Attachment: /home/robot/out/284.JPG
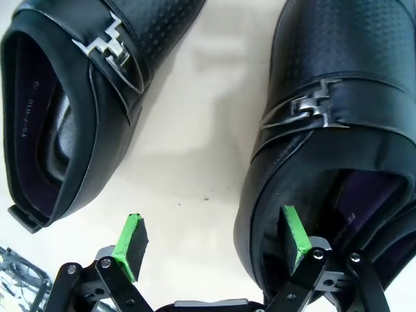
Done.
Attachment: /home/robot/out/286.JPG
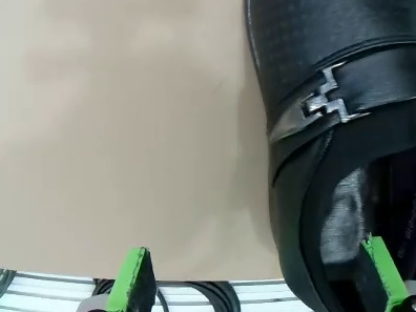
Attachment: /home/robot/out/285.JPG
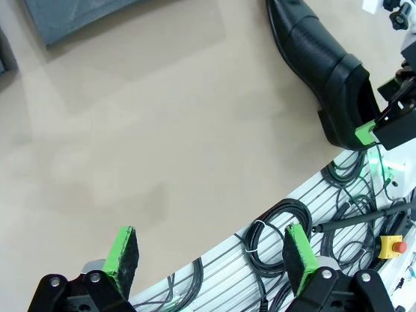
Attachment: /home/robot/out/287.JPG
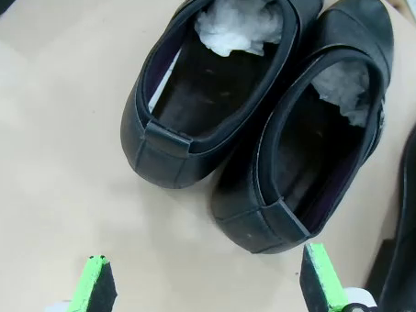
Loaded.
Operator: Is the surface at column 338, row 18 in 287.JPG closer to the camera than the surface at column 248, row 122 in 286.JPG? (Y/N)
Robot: N
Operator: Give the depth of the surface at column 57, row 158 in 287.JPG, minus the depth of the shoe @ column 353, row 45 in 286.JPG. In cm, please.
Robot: 9.9 cm
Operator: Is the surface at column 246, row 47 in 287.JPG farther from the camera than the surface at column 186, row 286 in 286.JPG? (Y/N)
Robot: N
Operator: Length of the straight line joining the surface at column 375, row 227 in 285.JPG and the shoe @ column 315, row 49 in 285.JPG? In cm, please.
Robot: about 66.9 cm
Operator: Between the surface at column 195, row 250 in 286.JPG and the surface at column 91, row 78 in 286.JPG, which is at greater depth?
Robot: the surface at column 195, row 250 in 286.JPG
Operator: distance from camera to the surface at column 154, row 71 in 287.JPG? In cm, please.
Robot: about 17.5 cm
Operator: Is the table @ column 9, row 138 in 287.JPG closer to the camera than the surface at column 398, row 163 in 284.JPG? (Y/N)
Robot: N
